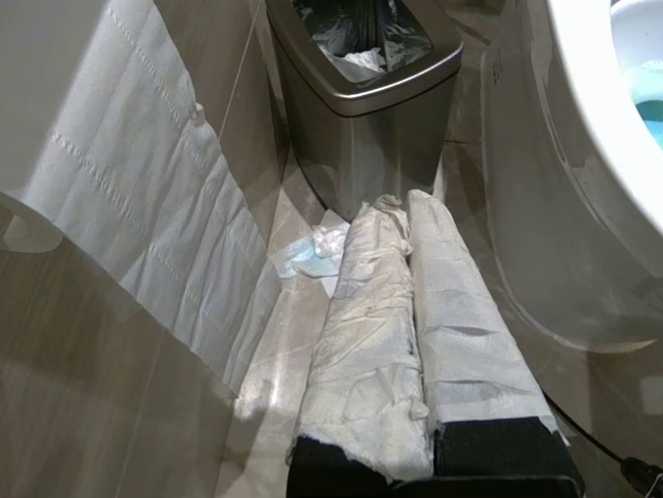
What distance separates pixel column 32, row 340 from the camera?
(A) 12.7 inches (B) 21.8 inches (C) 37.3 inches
A
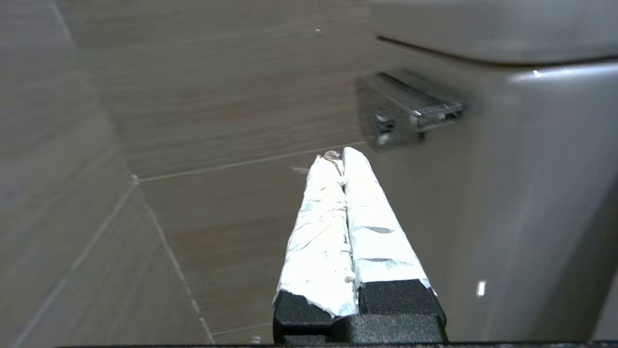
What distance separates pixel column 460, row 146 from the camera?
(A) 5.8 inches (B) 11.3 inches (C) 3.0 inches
A
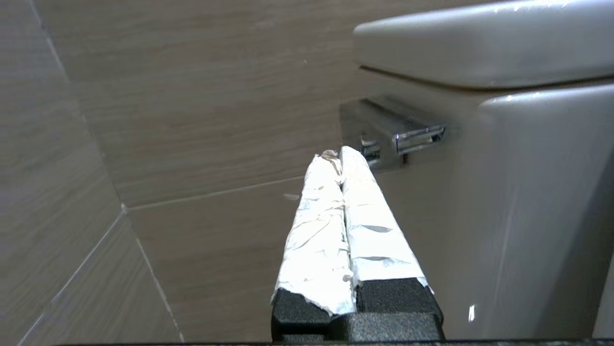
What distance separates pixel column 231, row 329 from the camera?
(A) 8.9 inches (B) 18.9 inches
B
